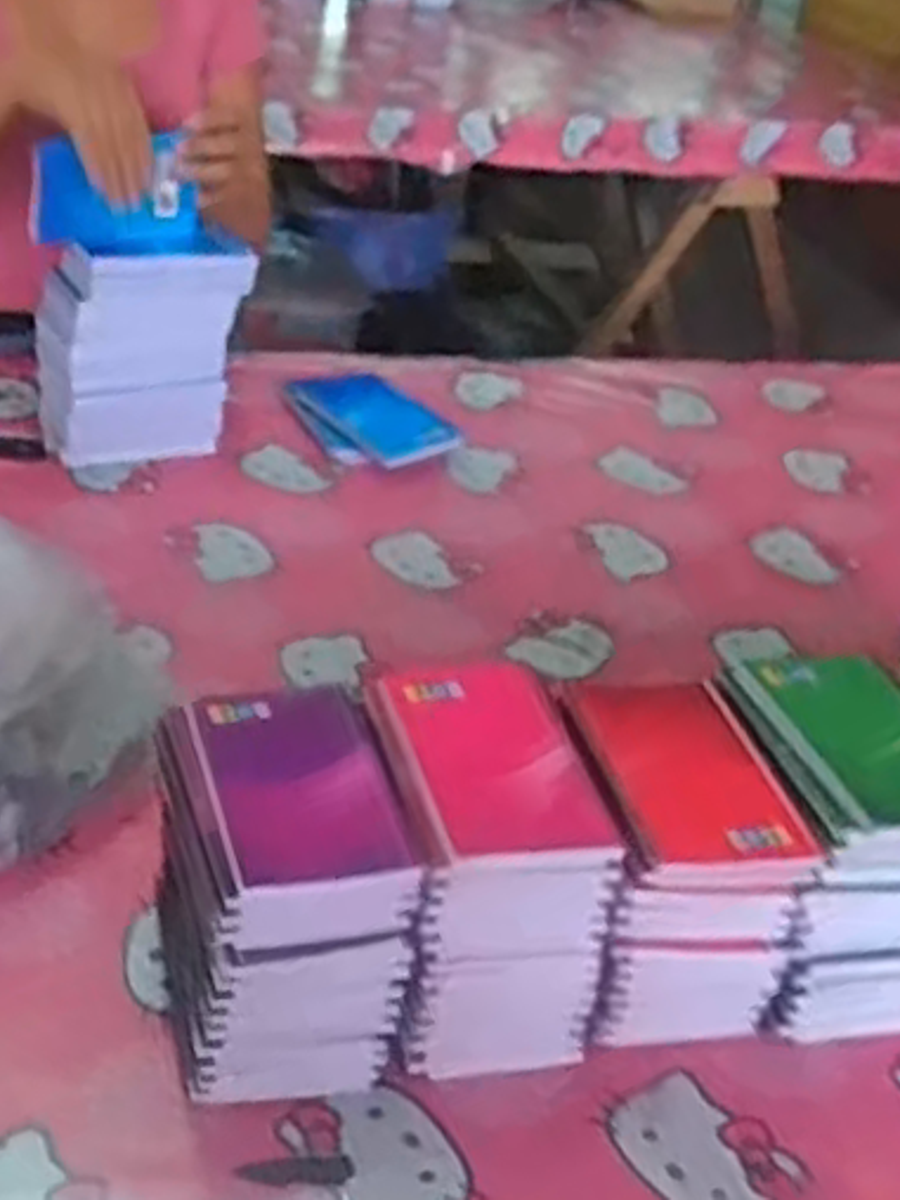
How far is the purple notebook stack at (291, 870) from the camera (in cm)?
68.7
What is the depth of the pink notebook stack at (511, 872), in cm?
71.4
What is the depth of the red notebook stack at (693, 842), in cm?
72.7
